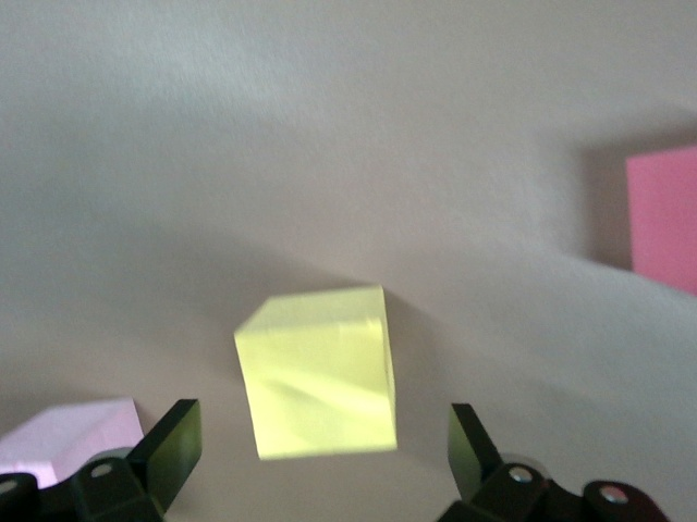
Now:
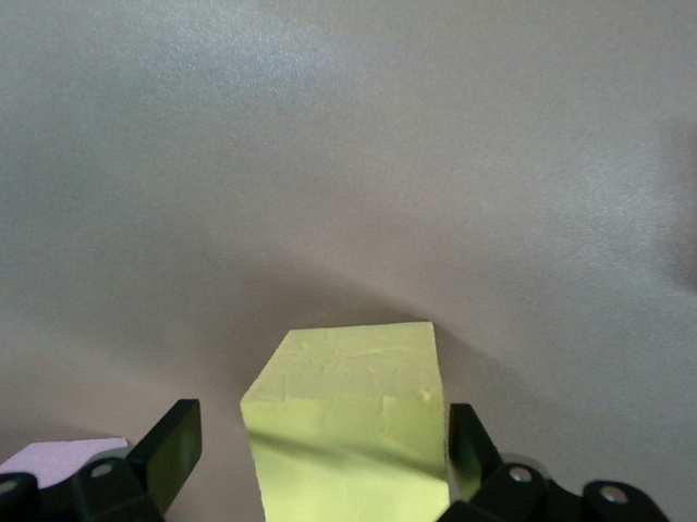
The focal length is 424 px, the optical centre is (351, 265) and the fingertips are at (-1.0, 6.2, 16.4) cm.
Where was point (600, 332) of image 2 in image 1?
[510, 289]
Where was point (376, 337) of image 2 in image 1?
[338, 297]
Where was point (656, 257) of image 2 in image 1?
[546, 232]
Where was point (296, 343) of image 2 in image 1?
[275, 303]
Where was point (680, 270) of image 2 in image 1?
[565, 242]
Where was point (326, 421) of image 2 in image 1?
[301, 351]
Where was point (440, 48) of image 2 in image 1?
[379, 80]
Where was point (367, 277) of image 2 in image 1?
[329, 254]
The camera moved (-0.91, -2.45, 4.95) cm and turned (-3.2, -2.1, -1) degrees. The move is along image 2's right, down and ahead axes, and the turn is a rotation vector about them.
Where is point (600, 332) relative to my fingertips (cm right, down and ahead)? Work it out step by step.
Same point in image 1: (510, 289)
Lens distortion: small
Corrected for the turn = (510, 289) rotated by (3.2, 2.1, 1) degrees = (527, 268)
Parallax in x = 527 − 600 = -73 px
Pixels from centre = 527 − 351 = 176 px
Depth = (focal length × move right − pixels from centre × move ahead) ÷ parallax = (424 × (-0.91) − 176 × 4.95) ÷ (-73) = (-385.84 − 871.2) ÷ (-73) = -1257.04 ÷ (-73) = 17.2 cm
Right of the camera ≈ 10.2 cm
Down from the camera ≈ 2.8 cm
Offset = (right, down, depth) − fingertips = (10.2, 2.8, 17.2) − (-1.0, 6.2, 16.4) = (11.2, -3.4, 0.8) cm
Is that point where the fingertips would close? no
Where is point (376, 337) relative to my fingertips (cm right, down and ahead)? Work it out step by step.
Same point in image 1: (338, 297)
Lens distortion: small
Corrected for the turn = (338, 297) rotated by (3.2, 2.1, 1) degrees = (353, 273)
Parallax in y = 273 − 337 = -64 px
Pixels from centre = 273 − 265 = 8 px
Depth = (focal length × move down − pixels from centre × move ahead) ÷ parallax = (424 × (-2.45) − 8 × 4.95) ÷ (-64) = (-1038.8 − 39.6) ÷ (-64) = -1078.4 ÷ (-64) = 16.9 cm
Right of the camera = (x − centre x) × depth ÷ focal length = (376 − 351) × 16.9 ÷ 424 = 1.0 cm
Down from the camera = (y − centre y) × depth ÷ focal length = (337 − 265) × 16.9 ÷ 424 = 2.9 cm
Offset = (right, down, depth) − fingertips = (1.0, 2.9, 16.9) − (-1.0, 6.2, 16.4) = (2.0, -3.3, 0.5) cm
Is that point where the fingertips would close? no
